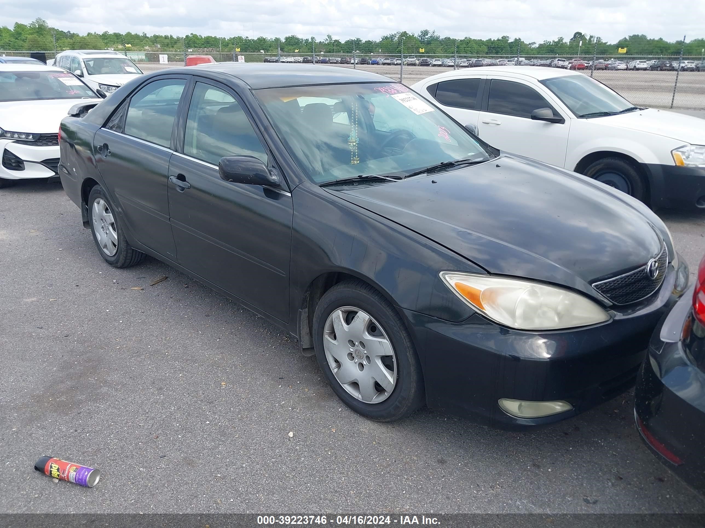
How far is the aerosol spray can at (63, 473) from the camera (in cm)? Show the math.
Endpoints: (35, 462), (99, 480)
True size: about 29.5 cm
Apparent size = sqrt((99 - 35)^2 + (480 - 462)^2) = 66 px
Focal length: about 590 px
Depth = focal length * true size / apparent size = 590 * 29.5 / 66 = 263.7 cm
